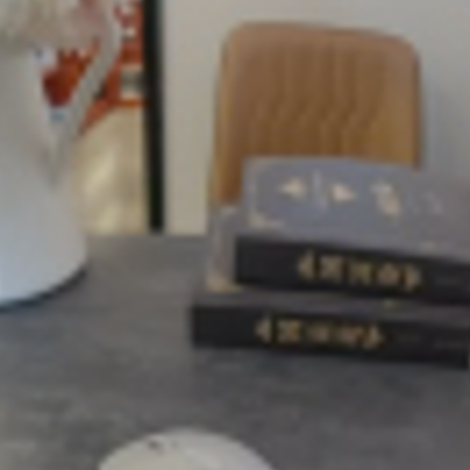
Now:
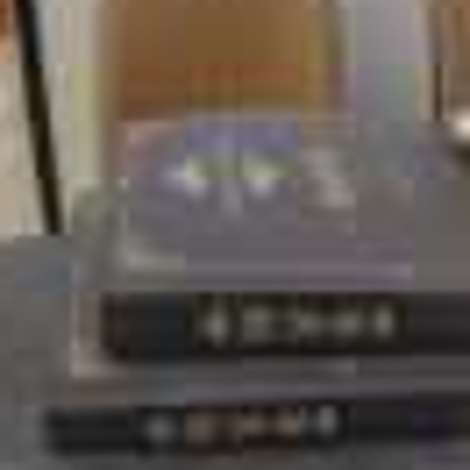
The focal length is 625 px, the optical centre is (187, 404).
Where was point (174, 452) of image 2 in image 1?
[271, 349]
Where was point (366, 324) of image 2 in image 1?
[401, 276]
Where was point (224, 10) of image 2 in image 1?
[325, 100]
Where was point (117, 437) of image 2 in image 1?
[236, 332]
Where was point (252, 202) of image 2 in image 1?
[334, 206]
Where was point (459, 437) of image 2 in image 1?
[466, 367]
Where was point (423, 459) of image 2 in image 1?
[438, 375]
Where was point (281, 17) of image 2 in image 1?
[373, 110]
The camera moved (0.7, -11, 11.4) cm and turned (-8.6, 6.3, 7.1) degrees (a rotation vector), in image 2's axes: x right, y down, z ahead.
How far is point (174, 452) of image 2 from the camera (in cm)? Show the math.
In image 1: (271, 349)
Lens distortion: small
Corrected for the turn = (271, 349) rotated by (8.6, -6.3, -7.1) degrees = (190, 247)
Shift in y = 247 - 452 = -205 px
Pixels from centre = 247 - 404 = -157 px
Depth = (focal length · move down - pixels from centre · move ahead) / shift = (625 · (-11) - (-157) · 11.4) / (-205) = (-6875 - (-1789.8)) / (-205) = -5085.2 / (-205) = 24.8 cm
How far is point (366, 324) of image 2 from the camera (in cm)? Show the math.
In image 1: (401, 276)
Lens distortion: too large to triangulate
Depth by eye ≈ 23.2 cm
